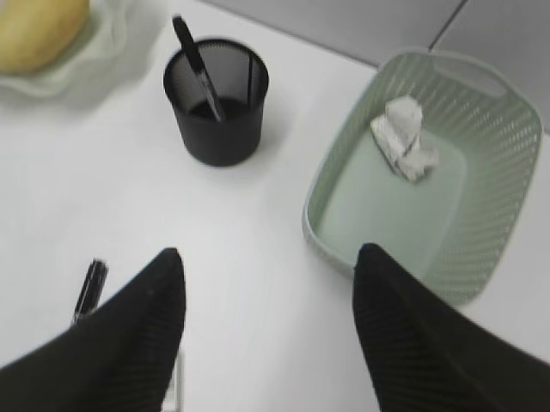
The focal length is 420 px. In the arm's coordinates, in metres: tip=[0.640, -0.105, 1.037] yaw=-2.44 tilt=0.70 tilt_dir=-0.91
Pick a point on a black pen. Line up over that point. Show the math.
Black pen: pixel (88, 299)
Going straight down, the gripper lands at: (257, 297)
Offset right in the image ≈ -0.141 m
Offset up in the image ≈ 0.000 m
Image right, in the arm's axes = (cos(yaw), sin(yaw)) = (cos(-2.44), sin(-2.44)) = (-0.764, -0.645)
Image up, in the arm's axes = (-sin(yaw), cos(yaw)) = (0.645, -0.764)
Move = offset right · image right + offset up · image up = -0.141 · (-0.764, -0.645) + 0.000 · (0.645, -0.764) = (0.108, 0.091) m
Goal = tip + move = (0.640, -0.105) + (0.108, 0.091) = (0.748, -0.014) m
Length of the move = √(0.108² + 0.091²) = 0.141 m
Lined up before the move (within 0.02 m)? 0.141 ≥ 0.02, so no
